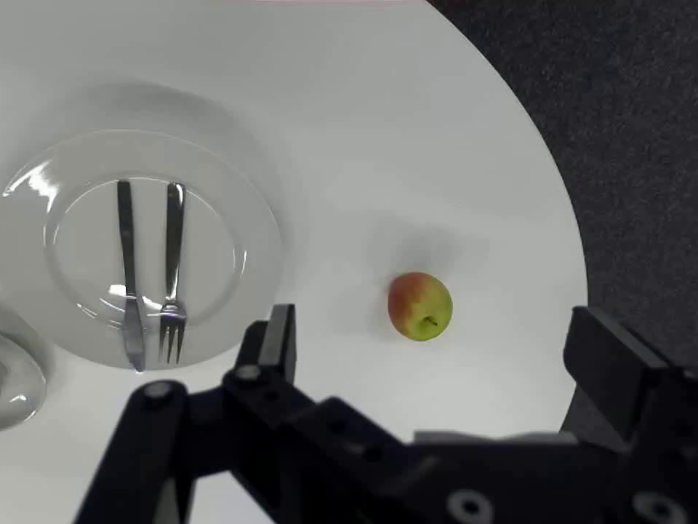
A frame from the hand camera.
**Question:** Distance of the spot at pixel (82,249) from the lens? Use a full sentence.
**Answer:** As far as I can tell, the spot at pixel (82,249) is 48.5 cm from the camera.

**Question:** For the spot at pixel (42,244) and the spot at pixel (573,232), which is farther from the camera? Use a full sentence.
**Answer:** Between the spot at pixel (42,244) and the spot at pixel (573,232), the more distant from the lens is the spot at pixel (573,232).

**Question:** Let me know how far beyond the spot at pixel (636,487) the spot at pixel (605,86) sits along the viewing direction. Use a full sentence.
**Answer:** Depth-wise, the spot at pixel (605,86) exceeds the spot at pixel (636,487) by 128.2 cm.

**Question:** What's the range from the camera to the spot at pixel (312,32)? Use a full sentence.
**Answer:** In this image, the depth of the spot at pixel (312,32) is roughly 45.8 cm.

